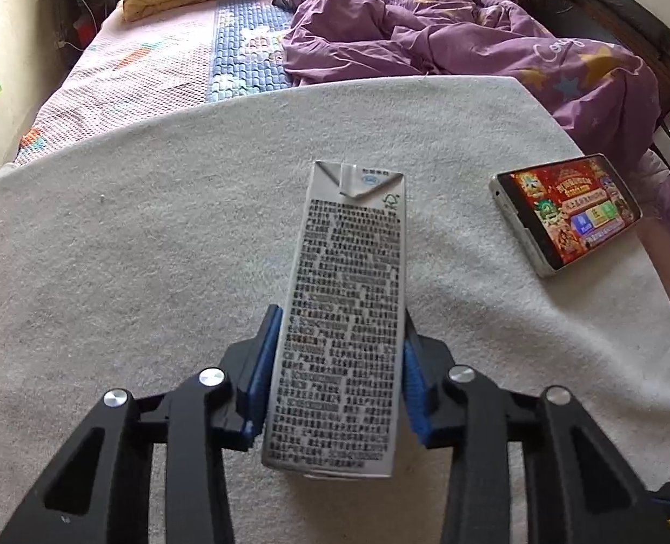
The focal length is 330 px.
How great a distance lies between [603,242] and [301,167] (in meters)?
0.213

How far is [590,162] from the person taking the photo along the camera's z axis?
0.690ft

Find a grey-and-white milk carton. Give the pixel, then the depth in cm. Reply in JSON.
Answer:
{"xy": [349, 269], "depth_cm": 10.5}

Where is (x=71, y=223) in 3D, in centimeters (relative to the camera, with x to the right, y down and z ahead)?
(-16.3, -2.3, 15.5)

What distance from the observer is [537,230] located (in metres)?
0.172

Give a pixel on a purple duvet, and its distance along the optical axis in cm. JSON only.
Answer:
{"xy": [449, 32], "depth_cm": 62.3}

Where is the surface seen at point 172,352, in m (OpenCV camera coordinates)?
(-0.073, 0.038, 0.136)

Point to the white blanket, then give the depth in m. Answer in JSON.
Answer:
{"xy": [125, 280], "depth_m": 0.147}

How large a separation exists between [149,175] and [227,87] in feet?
2.324

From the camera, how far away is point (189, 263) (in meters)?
0.155

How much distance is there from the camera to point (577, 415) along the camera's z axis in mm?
58

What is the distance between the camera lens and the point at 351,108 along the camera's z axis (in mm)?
214

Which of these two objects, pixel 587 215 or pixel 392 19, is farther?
pixel 392 19

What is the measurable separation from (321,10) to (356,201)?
950 millimetres

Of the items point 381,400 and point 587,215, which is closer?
point 381,400

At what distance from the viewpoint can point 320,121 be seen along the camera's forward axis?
0.674ft

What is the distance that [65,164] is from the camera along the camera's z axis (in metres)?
0.173

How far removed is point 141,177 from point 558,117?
0.716 m

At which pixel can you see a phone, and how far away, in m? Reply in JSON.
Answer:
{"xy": [565, 215], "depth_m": 0.180}

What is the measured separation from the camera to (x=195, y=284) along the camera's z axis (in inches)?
5.93

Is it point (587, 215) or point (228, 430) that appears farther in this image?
point (587, 215)
